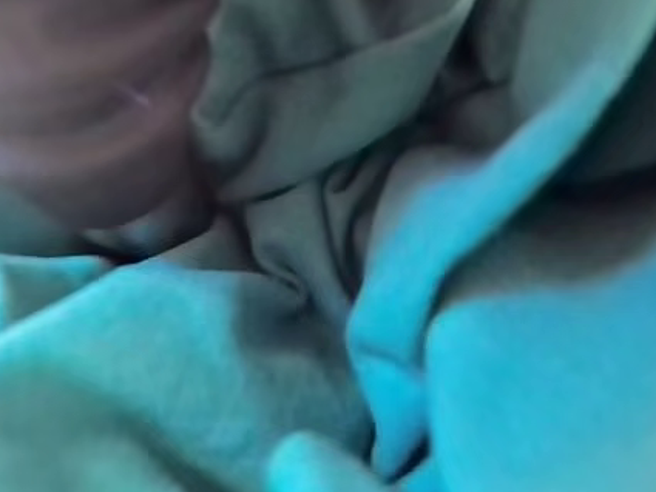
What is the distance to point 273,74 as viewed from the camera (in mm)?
75

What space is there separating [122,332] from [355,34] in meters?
0.051

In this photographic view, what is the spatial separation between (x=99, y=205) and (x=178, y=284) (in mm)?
29

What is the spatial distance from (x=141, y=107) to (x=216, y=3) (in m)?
0.019

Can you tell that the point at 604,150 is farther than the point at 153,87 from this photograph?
No

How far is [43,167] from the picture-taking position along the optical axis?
0.074m

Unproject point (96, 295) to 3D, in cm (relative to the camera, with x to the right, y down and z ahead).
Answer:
(-2.9, 0.6, 6.2)

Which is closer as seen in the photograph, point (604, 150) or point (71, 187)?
point (604, 150)

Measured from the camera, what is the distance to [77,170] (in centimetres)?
7.6

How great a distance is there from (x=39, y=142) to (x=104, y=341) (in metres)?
0.035

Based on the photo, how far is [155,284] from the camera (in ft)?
0.210

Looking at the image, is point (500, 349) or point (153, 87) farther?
point (153, 87)

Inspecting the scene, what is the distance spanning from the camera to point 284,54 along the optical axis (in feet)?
0.239

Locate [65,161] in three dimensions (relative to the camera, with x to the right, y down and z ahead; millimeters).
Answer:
(-41, -13, 74)

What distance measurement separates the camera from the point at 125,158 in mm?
76

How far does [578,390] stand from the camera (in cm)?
4.2

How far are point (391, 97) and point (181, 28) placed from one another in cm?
3.1

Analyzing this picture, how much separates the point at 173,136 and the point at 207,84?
0.010m

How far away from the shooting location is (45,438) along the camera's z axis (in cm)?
5.4

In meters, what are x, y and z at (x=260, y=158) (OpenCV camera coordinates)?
(-0.011, -0.015, 0.080)

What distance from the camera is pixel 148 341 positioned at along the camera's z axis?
0.201 ft
